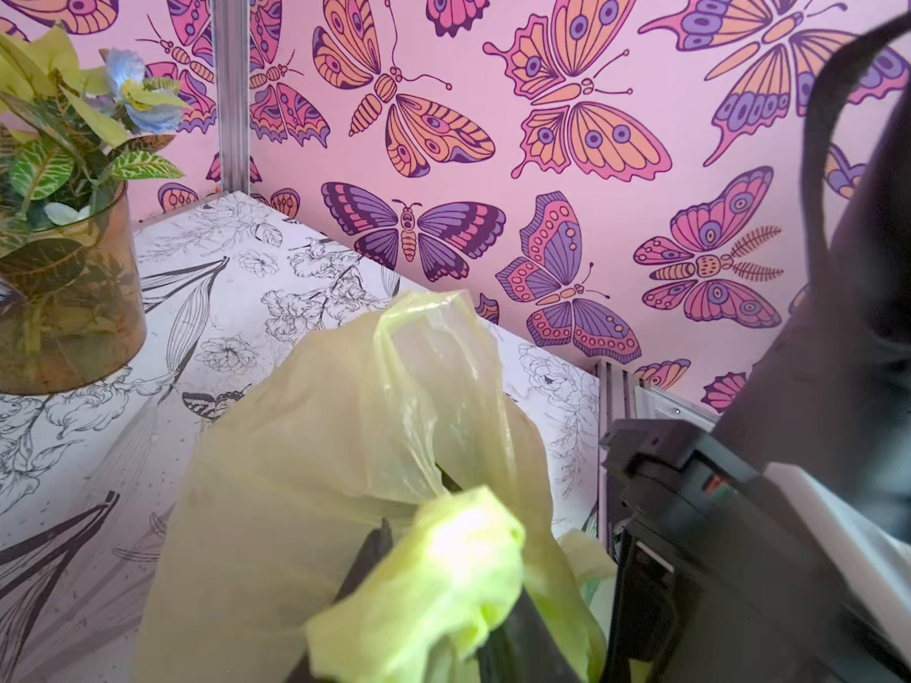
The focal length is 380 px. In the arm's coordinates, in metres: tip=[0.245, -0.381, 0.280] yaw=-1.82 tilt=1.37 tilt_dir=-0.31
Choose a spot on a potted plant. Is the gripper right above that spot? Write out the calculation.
Potted plant: pixel (33, 134)
Spot straight below the gripper: (435, 551)
Offset right in the image ≈ -0.275 m
Offset up in the image ≈ 0.244 m
Image right, in the arm's axes = (cos(yaw), sin(yaw)) = (cos(-1.82), sin(-1.82)) = (-0.247, -0.969)
Image up, in the arm's axes = (-sin(yaw), cos(yaw)) = (0.969, -0.247)
Move = offset right × image right + offset up × image up = -0.275 × (-0.247, -0.969) + 0.244 × (0.969, -0.247) = (0.304, 0.206) m
Target = tip + move = (0.245, -0.381) + (0.304, 0.206) = (0.549, -0.175) m
Distance to move = √(0.304² + 0.206²) = 0.367 m
Lined up (within 0.02 m)? 0.367 ≥ 0.02, so no
